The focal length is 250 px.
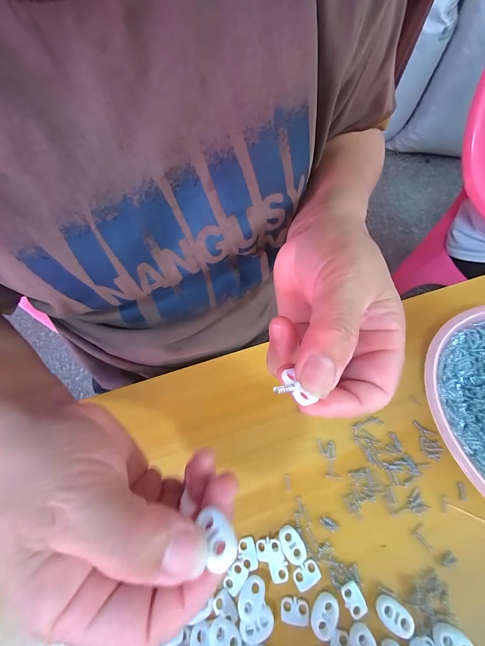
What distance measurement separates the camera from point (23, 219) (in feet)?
0.448

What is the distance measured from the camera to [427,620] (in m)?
0.160

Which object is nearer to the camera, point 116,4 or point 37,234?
point 116,4

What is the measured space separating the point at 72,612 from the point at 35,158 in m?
0.198

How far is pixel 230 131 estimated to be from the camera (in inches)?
5.98

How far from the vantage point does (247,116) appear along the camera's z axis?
0.149 m

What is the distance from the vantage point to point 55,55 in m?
0.115

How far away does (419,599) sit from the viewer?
6.48 inches

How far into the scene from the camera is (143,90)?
13.1 centimetres

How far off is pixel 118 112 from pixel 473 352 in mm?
321

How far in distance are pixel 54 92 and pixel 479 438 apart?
0.345 metres

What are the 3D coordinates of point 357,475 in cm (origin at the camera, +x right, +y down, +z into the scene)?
(9.3, 12.3, 19.9)

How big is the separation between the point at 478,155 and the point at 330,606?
2.250ft

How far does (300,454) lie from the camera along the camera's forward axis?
0.687 feet

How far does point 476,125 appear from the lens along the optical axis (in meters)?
0.430

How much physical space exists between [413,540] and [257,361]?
179 mm

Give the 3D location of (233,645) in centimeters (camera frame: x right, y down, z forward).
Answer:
(-0.6, 20.2, 15.5)

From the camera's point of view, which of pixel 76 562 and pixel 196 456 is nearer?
pixel 76 562

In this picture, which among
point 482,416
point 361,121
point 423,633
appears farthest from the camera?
point 361,121

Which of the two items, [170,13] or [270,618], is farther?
[270,618]

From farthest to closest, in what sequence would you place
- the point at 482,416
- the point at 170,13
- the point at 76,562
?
the point at 482,416
the point at 170,13
the point at 76,562

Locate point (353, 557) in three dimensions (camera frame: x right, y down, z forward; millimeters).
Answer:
(79, 167, 177)

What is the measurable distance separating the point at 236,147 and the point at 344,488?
10.16 inches
